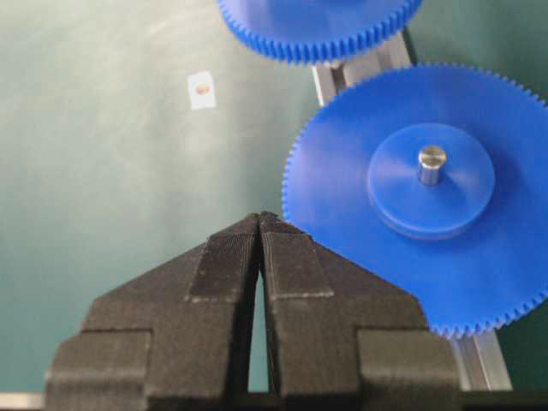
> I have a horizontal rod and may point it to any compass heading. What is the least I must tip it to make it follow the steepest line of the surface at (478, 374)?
about 30°
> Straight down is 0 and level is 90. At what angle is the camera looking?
about 28°
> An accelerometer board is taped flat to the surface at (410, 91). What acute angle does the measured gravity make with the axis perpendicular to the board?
about 0°
